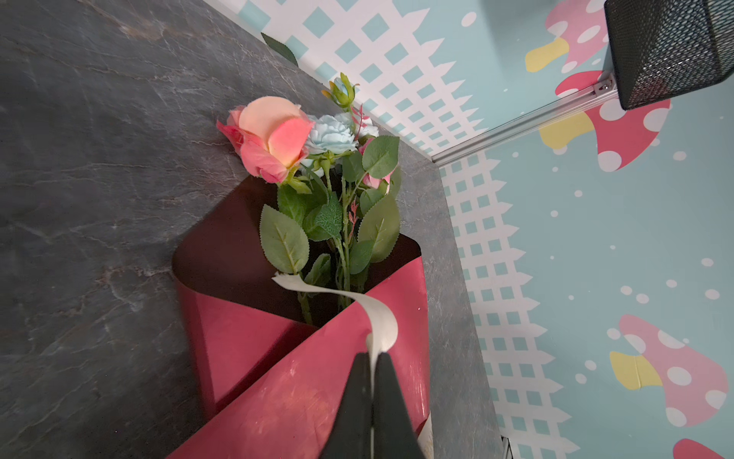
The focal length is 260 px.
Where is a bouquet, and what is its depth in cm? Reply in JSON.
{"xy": [330, 163], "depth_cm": 27.9}
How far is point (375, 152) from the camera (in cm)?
26.6
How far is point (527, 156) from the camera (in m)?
0.679
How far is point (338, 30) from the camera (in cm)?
34.8
